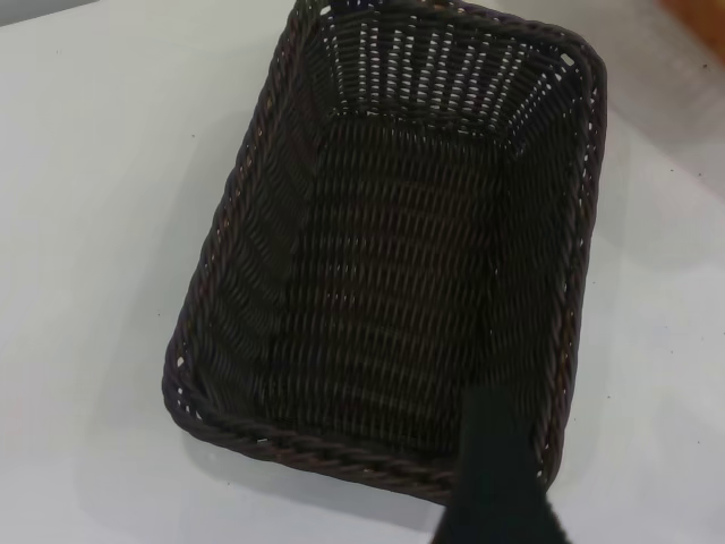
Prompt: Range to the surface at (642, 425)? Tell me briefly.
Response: The surface at (642, 425) has a depth from the camera of 44.8 centimeters.

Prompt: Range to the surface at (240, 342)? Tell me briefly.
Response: The surface at (240, 342) has a depth from the camera of 40.3 centimeters.

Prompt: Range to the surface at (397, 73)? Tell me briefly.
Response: The surface at (397, 73) has a depth from the camera of 49.4 centimeters.

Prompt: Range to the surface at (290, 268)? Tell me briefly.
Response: The surface at (290, 268) has a depth from the camera of 46.7 centimeters.

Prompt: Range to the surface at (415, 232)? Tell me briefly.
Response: The surface at (415, 232) has a depth from the camera of 47.5 centimeters.

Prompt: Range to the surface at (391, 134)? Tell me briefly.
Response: The surface at (391, 134) has a depth from the camera of 51.3 centimeters.

